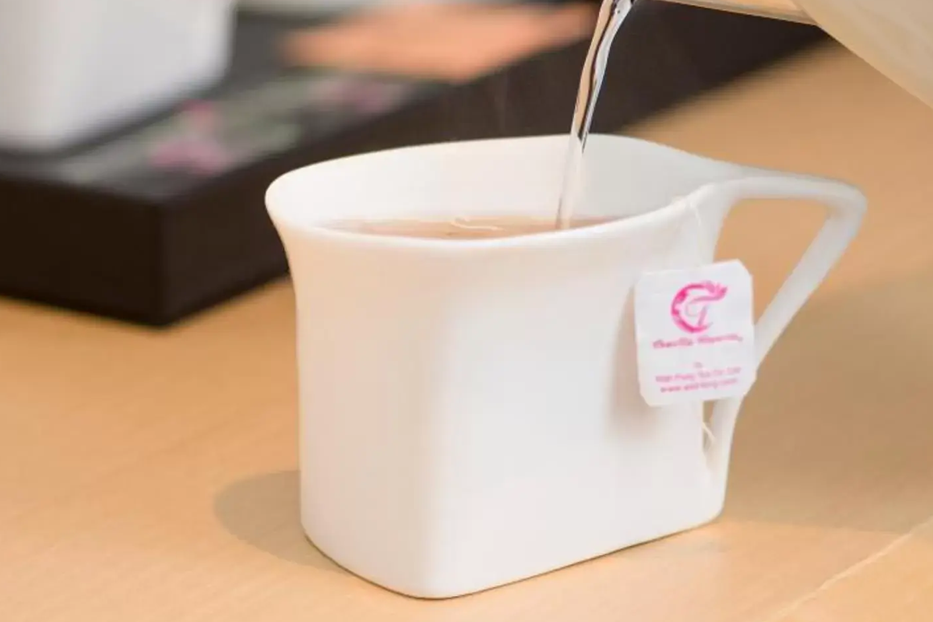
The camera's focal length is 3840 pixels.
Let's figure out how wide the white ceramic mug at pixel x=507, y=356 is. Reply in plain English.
Somewhere near 9.1 cm.
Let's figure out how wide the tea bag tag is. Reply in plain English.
Somewhere near 2.4 cm.
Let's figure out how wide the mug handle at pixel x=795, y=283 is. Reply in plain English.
Somewhere near 2.9 cm.
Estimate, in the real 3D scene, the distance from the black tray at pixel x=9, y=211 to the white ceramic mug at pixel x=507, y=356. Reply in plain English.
About 19.0 cm.
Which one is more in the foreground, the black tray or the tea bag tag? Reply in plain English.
Closer: the tea bag tag
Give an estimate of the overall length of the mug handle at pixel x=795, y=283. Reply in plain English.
My estimate is 6.6 cm.
